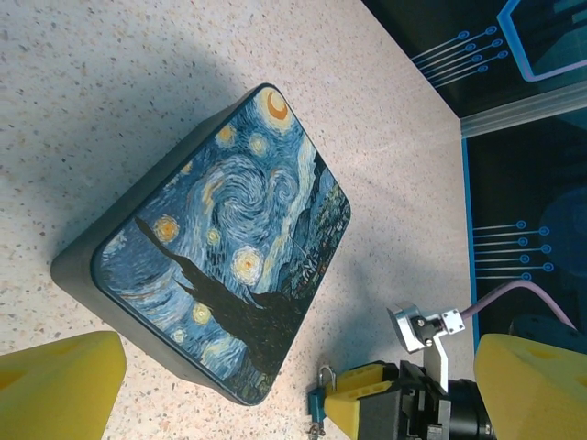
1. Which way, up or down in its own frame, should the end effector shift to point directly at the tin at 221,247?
You'd move down.
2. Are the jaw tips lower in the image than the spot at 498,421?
No.
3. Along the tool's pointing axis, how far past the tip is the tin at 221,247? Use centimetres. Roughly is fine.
Approximately 10 centimetres.
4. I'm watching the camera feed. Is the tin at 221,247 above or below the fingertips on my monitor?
The tin at 221,247 appears above the fingertips in the picture.
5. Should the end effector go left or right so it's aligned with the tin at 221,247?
The tin at 221,247? left.
